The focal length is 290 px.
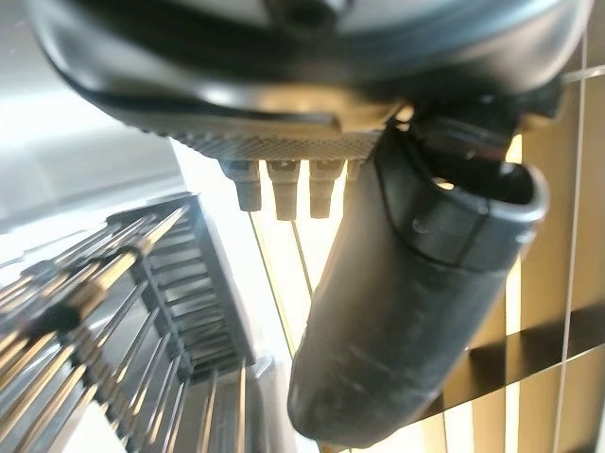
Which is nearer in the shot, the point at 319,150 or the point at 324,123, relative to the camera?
the point at 324,123

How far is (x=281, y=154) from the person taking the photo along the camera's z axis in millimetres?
83

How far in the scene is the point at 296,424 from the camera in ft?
0.267

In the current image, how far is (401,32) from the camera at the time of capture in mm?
43

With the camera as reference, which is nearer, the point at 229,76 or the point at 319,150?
the point at 229,76

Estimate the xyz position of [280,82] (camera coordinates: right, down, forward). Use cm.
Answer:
(-0.6, -2.6, 4.8)

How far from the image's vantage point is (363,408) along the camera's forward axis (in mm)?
66

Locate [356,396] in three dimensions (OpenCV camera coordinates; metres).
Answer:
(0.009, 0.036, 0.066)

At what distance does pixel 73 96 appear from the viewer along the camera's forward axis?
0.811ft

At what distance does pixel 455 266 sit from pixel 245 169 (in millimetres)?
90

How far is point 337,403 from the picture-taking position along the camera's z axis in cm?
6.9

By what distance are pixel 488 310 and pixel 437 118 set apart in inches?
1.45

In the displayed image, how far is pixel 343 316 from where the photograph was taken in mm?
61

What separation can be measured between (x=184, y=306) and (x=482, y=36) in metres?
0.335

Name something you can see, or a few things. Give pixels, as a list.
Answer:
- rack wires (114, 321)

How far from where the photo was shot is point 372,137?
0.073 meters

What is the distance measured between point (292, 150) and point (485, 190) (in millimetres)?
49
